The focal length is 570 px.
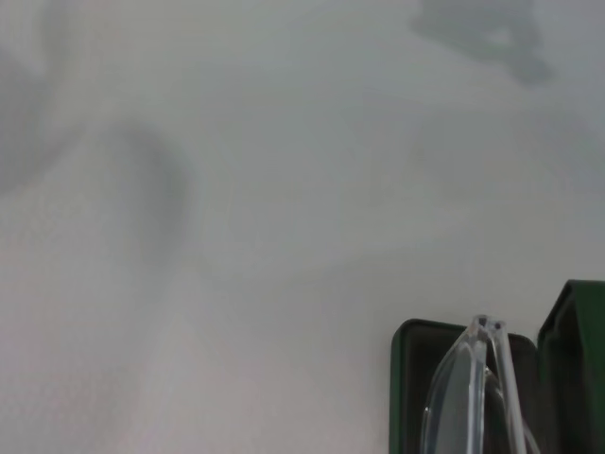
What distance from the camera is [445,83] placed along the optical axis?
37.7 centimetres

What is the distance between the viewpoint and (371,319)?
28.2cm

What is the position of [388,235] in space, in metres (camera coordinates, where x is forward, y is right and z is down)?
(0.308, 0.043, 0.004)

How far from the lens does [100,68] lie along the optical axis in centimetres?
33.3

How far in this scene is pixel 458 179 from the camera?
1.106ft

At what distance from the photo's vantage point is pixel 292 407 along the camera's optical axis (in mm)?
255

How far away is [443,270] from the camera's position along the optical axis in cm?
30.3

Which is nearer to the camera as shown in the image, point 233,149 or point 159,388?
point 159,388

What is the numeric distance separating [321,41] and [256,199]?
0.437ft

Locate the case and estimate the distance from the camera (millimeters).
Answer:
(406, 379), 256 millimeters

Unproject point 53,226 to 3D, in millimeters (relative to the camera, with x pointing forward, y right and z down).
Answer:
(279, -124, -1)

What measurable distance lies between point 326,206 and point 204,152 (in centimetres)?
7.4

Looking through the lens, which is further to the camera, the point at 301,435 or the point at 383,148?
the point at 383,148

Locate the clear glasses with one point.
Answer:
(465, 388)

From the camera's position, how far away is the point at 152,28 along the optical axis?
35.6cm

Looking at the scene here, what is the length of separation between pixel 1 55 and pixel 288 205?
0.605 feet

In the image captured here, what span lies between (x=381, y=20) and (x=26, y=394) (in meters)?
0.313

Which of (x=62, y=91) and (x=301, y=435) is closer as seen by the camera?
(x=301, y=435)

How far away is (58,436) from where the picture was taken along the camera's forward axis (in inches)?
9.20
